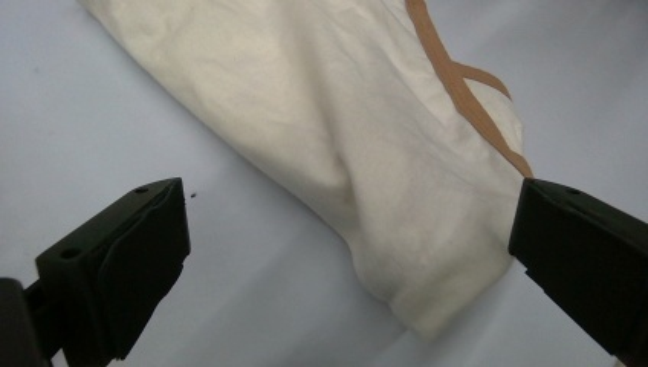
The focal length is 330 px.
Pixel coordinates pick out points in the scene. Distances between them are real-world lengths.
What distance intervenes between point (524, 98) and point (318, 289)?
0.145 meters

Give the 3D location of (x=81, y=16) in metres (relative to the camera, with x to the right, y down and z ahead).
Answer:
(-0.128, -0.089, 0.174)

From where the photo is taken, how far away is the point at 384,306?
12.7 cm

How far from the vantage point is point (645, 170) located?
16.2 cm

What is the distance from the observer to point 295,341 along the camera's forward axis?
0.390ft

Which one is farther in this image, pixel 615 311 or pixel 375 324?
pixel 375 324

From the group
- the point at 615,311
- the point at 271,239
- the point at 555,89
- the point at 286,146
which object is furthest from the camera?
the point at 555,89

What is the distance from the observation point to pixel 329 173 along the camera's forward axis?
0.352 feet

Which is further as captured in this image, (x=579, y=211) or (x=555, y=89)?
(x=555, y=89)

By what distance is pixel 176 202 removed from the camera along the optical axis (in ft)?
0.275

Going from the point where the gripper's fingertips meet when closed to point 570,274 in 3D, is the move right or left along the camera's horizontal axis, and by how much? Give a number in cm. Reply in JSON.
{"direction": "right", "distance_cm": 4.3}

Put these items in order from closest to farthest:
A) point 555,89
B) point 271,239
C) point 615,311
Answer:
point 615,311
point 271,239
point 555,89

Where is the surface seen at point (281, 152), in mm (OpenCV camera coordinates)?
(-14, -11, 113)

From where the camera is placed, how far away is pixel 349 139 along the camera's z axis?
0.353ft

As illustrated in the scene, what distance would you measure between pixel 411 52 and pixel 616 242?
0.126 metres

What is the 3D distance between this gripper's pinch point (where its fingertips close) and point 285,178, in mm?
24

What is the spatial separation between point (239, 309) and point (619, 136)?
0.202 m

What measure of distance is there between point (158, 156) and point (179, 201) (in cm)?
7.0

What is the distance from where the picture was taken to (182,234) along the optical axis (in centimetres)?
8.6

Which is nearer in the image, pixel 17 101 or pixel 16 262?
pixel 16 262

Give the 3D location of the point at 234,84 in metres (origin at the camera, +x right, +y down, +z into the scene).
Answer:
(-0.034, -0.037, 0.124)

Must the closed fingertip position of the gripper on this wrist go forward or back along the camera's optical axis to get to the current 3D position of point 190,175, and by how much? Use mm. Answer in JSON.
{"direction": "forward", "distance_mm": 30}

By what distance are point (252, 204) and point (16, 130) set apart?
0.361 ft

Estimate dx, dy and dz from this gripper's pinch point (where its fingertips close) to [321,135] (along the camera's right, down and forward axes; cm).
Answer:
(-1.1, -1.8, 0.2)

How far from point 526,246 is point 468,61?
5.22 inches

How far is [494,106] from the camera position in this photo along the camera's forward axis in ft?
0.538

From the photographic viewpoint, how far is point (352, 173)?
10.3 centimetres
